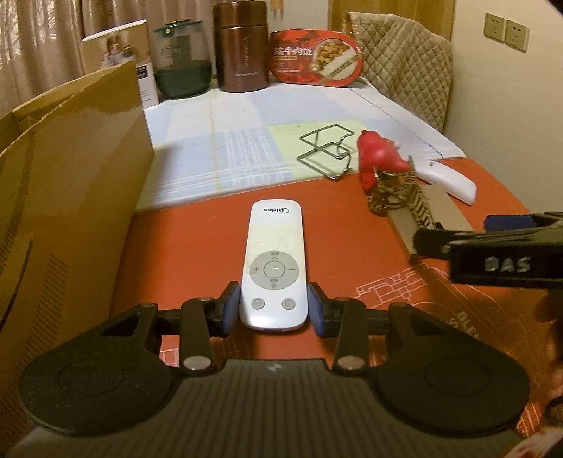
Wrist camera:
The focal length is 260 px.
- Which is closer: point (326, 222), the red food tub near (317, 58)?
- Pretty sure it's point (326, 222).
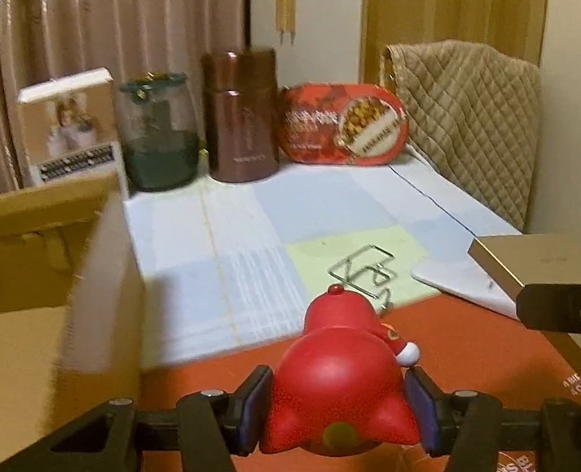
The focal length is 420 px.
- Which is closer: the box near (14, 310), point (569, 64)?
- Pretty sure it's the box near (14, 310).
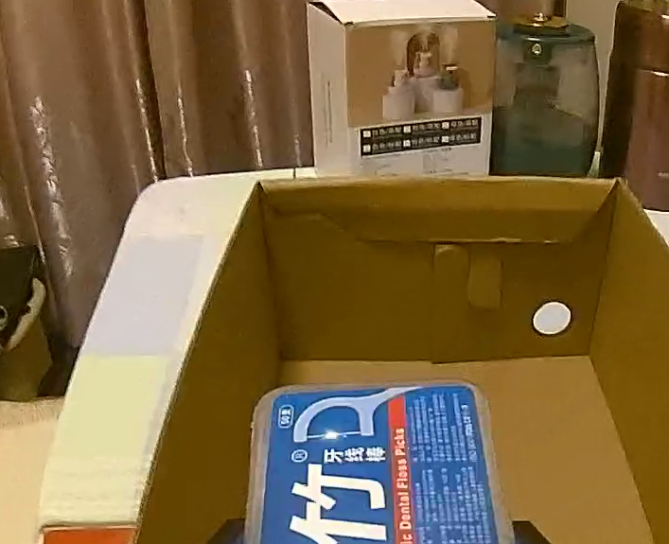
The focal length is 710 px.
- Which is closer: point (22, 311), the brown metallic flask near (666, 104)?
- Pretty sure it's the brown metallic flask near (666, 104).
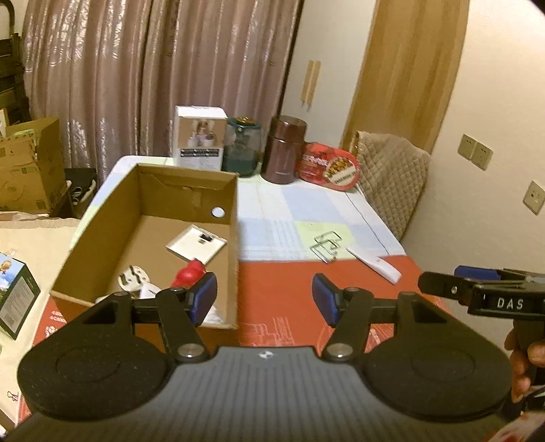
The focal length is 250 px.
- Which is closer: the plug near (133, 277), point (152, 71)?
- Pretty sure it's the plug near (133, 277).
